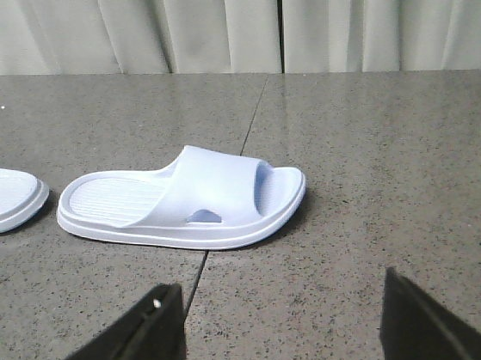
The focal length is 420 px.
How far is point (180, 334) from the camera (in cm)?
11.1
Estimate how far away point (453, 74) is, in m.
0.667
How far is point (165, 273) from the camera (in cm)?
36.2
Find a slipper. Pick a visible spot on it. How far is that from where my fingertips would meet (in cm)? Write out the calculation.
Where the fingertips would meet: pixel (283, 312), depth ≈ 11.7 cm
Slipper: pixel (212, 199), depth ≈ 37.4 cm
Forward = object depth - fingertip depth = 37.4 - 11.7 = 25.7 cm
Right of the fingertips ≈ -5.6 cm
Down from the fingertips ≈ -2.9 cm
Distance = √(forward² + right² + down²) = √(25.7² + (-5.6)² + (-2.9)²) = 26.5 cm
